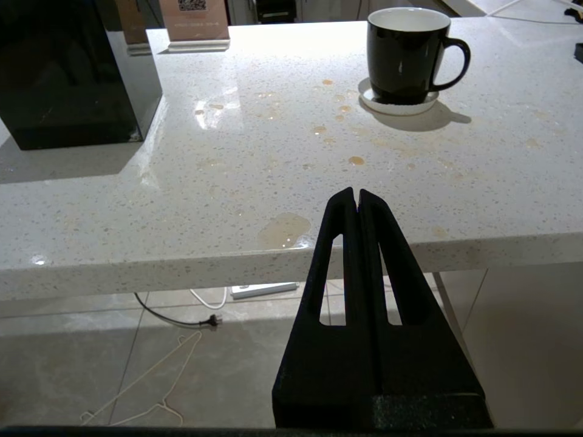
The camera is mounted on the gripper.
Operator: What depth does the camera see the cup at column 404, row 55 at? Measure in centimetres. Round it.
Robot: Roughly 43 cm from the viewpoint.
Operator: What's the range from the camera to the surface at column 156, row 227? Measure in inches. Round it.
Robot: That's 14 in.
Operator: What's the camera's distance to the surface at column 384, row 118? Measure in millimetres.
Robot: I'd estimate 473 mm.
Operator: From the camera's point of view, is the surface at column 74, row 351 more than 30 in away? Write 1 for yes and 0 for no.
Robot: 1
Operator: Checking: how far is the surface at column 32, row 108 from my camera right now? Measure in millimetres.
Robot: 422 mm, roughly.
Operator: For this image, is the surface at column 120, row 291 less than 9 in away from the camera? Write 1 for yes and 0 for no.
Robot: 0
